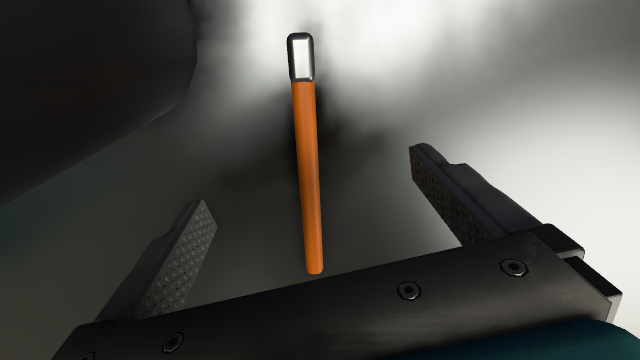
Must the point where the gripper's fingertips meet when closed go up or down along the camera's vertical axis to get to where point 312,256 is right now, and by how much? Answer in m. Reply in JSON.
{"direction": "down", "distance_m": 0.052}

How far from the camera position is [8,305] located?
0.234 meters

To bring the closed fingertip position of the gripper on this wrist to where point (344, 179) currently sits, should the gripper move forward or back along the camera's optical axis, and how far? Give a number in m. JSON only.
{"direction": "forward", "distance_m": 0.042}

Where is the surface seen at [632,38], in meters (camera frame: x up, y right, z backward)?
(0.081, 0.179, -0.161)

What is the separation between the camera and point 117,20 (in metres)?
0.086

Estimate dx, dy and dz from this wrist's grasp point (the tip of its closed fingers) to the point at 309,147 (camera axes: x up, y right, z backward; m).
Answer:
(0.024, 0.000, -0.016)

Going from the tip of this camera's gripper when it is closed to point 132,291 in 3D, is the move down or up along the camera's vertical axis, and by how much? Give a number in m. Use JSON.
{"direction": "down", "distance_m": 0.034}

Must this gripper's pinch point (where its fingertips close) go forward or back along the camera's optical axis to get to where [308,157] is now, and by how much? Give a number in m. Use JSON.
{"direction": "forward", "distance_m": 0.019}

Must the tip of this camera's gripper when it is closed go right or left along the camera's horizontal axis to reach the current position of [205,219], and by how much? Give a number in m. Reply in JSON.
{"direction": "left", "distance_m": 0.053}

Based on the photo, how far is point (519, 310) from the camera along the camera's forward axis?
4.8 centimetres

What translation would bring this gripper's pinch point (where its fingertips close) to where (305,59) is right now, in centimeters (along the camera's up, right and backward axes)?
(6.7, -0.1, 0.7)

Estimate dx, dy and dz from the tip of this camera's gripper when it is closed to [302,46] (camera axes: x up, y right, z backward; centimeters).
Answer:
(7.2, -0.2, 1.0)

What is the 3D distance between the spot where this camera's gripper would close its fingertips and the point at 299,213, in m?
0.057

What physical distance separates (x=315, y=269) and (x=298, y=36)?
0.158 metres

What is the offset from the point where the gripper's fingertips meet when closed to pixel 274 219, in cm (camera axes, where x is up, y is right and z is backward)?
(-2.4, -2.7, -5.5)

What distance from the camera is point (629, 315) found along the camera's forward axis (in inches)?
11.03

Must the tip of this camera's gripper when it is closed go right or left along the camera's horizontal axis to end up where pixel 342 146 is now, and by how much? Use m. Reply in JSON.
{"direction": "right", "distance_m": 0.021}

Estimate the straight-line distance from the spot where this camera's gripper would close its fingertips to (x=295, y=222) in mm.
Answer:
64
